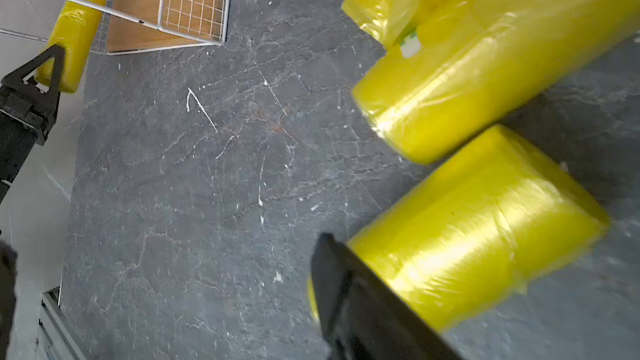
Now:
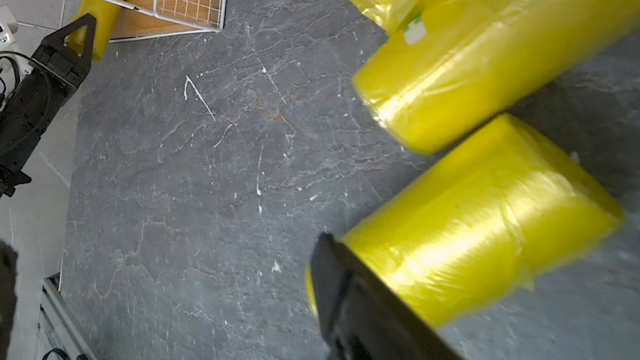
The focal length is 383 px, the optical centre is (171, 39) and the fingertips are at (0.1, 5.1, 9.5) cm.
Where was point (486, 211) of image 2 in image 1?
[480, 217]
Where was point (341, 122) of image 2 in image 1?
[341, 134]
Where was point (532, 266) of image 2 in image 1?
[525, 271]
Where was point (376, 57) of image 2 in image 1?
[374, 70]
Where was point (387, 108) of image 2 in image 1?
[385, 119]
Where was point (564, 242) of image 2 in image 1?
[554, 247]
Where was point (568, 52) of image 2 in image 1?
[554, 66]
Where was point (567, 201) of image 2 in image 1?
[555, 207]
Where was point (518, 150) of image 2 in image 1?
[509, 159]
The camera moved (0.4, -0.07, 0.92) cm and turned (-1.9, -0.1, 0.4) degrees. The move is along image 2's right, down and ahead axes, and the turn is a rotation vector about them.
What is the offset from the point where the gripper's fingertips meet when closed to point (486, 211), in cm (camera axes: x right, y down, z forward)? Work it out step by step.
Match in image 1: (480, 217)
Lens distortion: small
Without the rotation = (480, 217) rotated by (1.9, 0.1, -0.4) degrees = (478, 200)
Shift in y = 200 - 211 = -11 px
Pixels from centre = 200 - 39 = 161 px
Depth = (focal length * move down - pixels from centre * move ahead) / shift = (383 * (-0.07) - 161 * 0.92) / (-11) = (-26.81 - 148.12) / (-11) = -174.93 / (-11) = 15.9 cm
Right of the camera ≈ 13.1 cm
Down from the camera ≈ 6.7 cm
From the fingertips = (right, down, depth) - fingertips = (13.1, 6.7, 15.9) - (0.1, 5.1, 9.5) = (13.0, 1.6, 6.4) cm
If I closed now, would that point be between the fingertips? no
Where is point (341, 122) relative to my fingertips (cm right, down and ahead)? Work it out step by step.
Match in image 1: (341, 134)
Lens distortion: small
Without the rotation = (341, 134) rotated by (1.9, 0.1, -0.4) degrees = (341, 120)
Shift in y = 120 - 122 = -2 px, too small to triangulate
Depth by eye ≈ 26.3 cm
Right of the camera ≈ 11.7 cm
Down from the camera ≈ 5.3 cm
From the fingertips = (right, down, depth) - fingertips = (11.7, 5.3, 26.3) - (0.1, 5.1, 9.5) = (11.6, 0.2, 16.8) cm
If I closed now, would that point be between the fingertips? no
